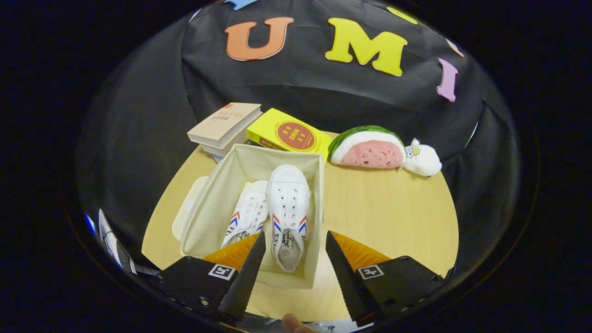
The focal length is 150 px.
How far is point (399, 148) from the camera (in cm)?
40.9
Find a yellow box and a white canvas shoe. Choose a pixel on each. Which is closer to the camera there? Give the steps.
Yellow box: at (282, 133), depth ≈ 41.6 cm
White canvas shoe: at (288, 191), depth ≈ 24.4 cm
Depths: 24.4 < 41.6
Answer: white canvas shoe
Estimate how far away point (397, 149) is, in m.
0.408
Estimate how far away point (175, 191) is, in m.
0.340
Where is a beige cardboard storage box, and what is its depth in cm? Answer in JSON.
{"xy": [247, 165], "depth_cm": 30.2}
